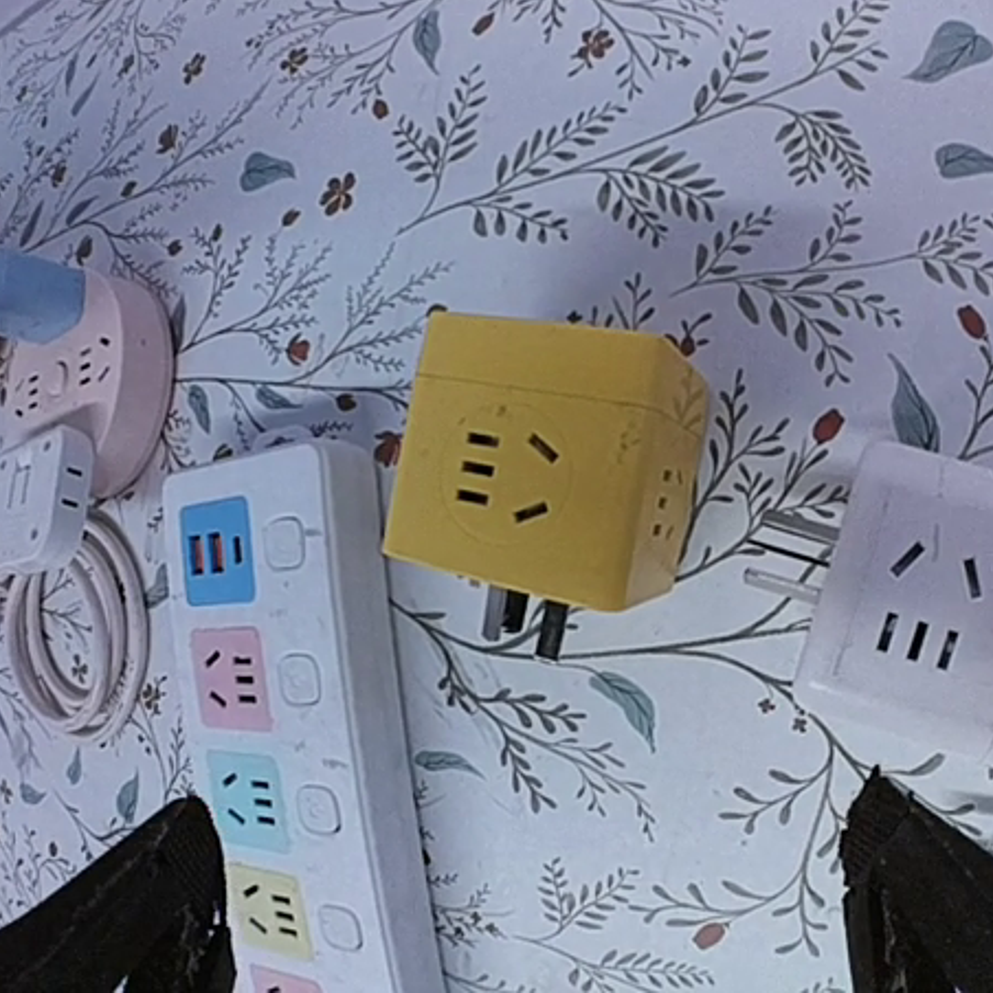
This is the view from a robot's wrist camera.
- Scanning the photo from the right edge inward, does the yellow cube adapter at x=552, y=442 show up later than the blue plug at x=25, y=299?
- no
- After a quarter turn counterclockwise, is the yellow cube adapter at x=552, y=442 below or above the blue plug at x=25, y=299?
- above
